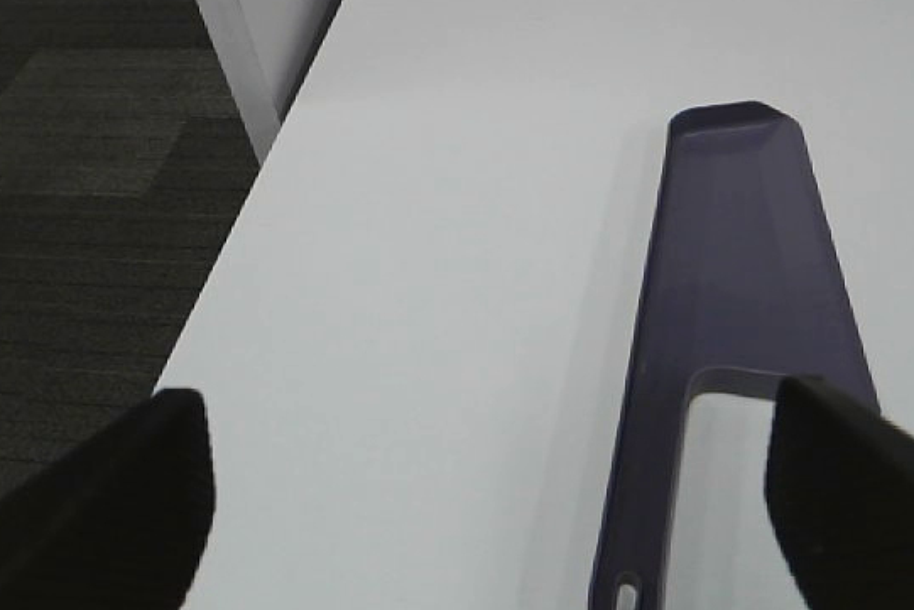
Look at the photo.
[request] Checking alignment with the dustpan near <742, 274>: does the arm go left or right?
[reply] right
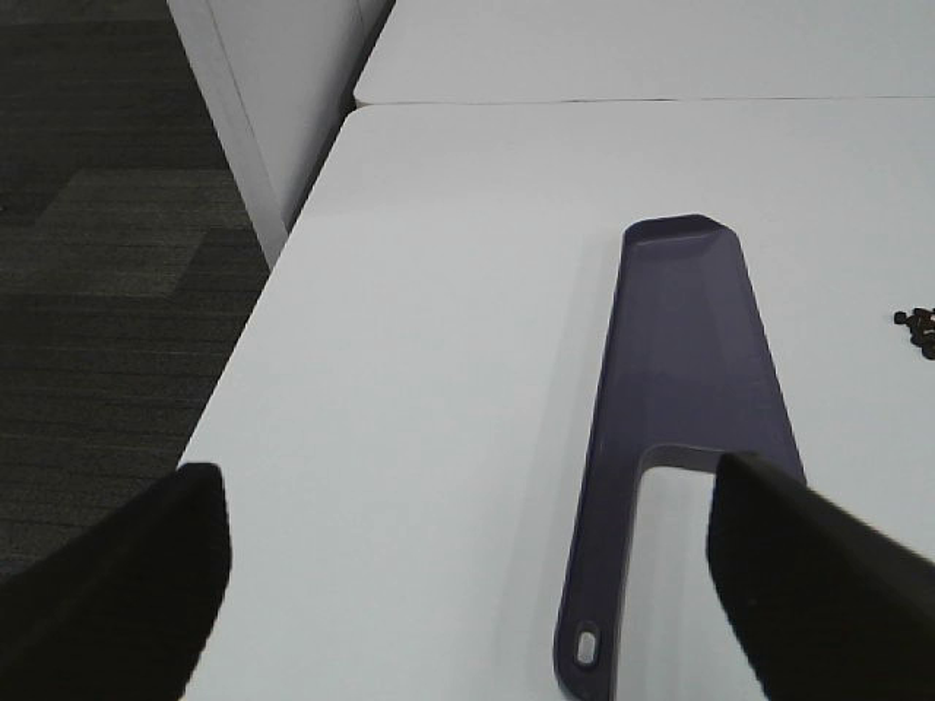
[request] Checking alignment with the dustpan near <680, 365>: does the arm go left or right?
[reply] right
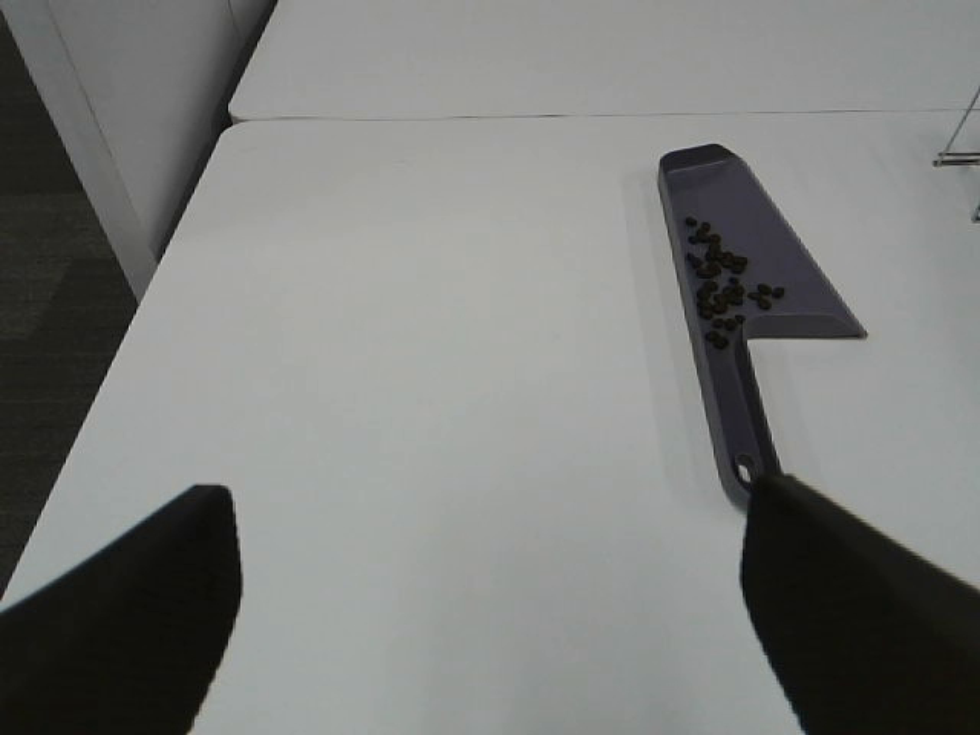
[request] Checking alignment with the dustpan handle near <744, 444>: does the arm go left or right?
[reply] right
